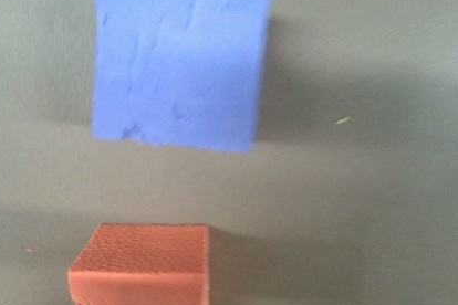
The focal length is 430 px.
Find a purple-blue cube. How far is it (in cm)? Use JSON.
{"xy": [181, 42], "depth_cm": 15.7}
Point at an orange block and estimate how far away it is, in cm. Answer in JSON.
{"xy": [137, 281], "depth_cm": 18.2}
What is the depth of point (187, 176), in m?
0.23
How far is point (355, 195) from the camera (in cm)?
23.2
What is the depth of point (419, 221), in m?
0.24
